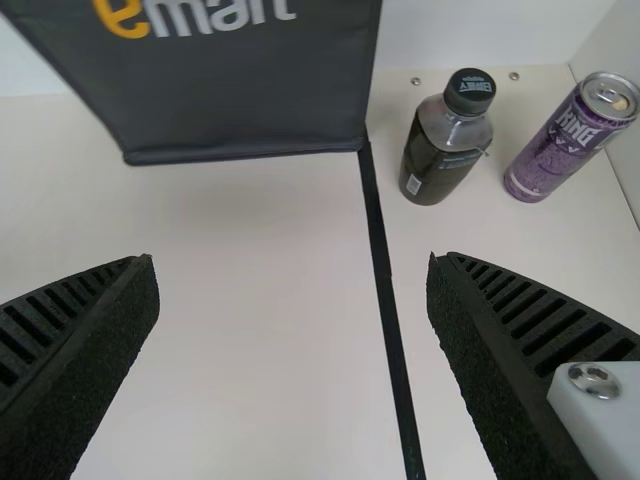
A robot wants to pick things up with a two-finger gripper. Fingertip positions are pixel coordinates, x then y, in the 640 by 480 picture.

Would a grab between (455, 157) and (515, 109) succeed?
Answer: No

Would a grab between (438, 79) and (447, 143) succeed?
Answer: Yes

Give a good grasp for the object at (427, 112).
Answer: [[431, 79], [498, 137]]

